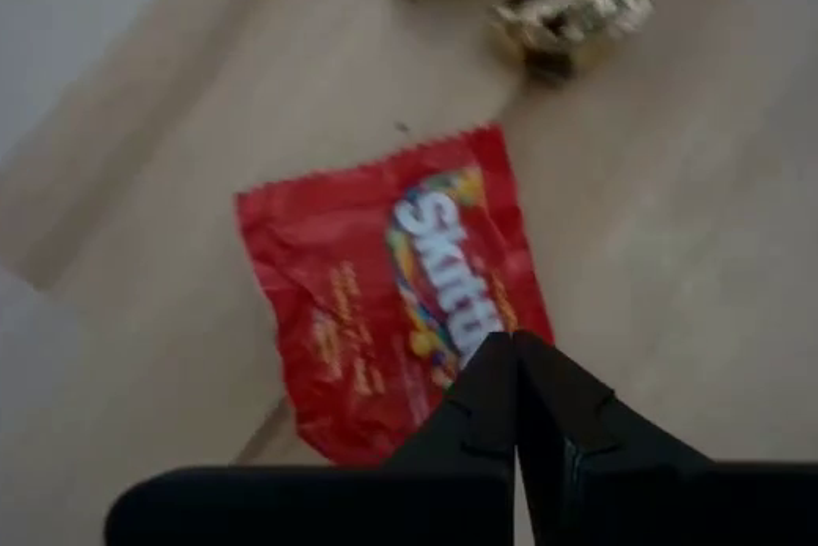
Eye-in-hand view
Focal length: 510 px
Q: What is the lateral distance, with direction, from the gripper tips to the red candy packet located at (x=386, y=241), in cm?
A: left by 2.8 cm
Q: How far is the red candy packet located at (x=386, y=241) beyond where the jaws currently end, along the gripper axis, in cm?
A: about 2.1 cm
